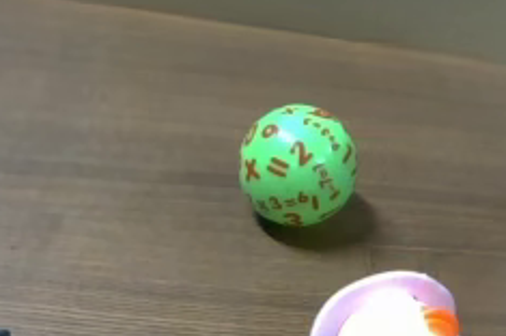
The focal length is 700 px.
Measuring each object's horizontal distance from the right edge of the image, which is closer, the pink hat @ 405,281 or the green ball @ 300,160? The pink hat
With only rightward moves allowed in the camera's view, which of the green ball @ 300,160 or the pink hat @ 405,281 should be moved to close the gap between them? The green ball
